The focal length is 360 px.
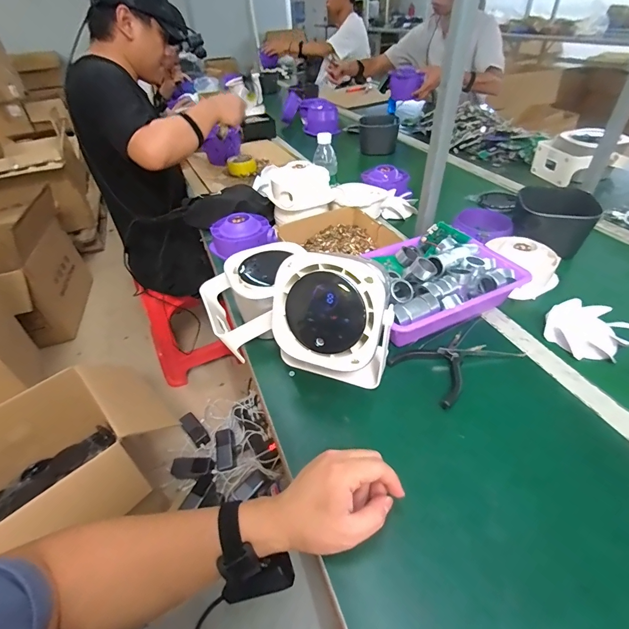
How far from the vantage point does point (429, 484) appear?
0.418 meters

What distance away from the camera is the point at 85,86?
0.930m

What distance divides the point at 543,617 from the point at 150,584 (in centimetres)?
36.3

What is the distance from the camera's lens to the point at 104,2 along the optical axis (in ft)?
3.064

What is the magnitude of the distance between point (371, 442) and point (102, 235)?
2615mm

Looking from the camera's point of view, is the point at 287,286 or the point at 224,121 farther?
the point at 224,121

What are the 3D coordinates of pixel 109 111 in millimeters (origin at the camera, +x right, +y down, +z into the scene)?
(-579, -572, 1003)

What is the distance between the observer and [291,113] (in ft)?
5.506

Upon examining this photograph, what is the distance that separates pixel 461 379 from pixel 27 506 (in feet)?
3.046

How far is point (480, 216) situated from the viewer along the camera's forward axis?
2.621 feet

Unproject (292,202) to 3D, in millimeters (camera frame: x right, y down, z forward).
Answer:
(-47, -242, 768)

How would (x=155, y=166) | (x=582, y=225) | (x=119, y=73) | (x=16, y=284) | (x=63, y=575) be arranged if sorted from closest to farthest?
(x=63, y=575), (x=582, y=225), (x=155, y=166), (x=119, y=73), (x=16, y=284)

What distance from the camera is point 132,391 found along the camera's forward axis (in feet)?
3.744

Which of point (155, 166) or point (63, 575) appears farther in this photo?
point (155, 166)

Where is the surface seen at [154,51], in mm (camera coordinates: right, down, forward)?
(-462, -759, 1027)

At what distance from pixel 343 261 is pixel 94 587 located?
0.399m

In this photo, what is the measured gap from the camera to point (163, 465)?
4.095 ft

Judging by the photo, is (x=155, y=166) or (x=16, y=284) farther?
(x=16, y=284)

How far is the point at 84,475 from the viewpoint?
83.8 cm

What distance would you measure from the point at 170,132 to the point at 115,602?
89.5 centimetres

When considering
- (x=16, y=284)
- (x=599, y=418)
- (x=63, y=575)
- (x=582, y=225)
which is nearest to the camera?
(x=63, y=575)

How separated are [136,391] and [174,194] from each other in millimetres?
660

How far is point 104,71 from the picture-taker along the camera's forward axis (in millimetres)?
954
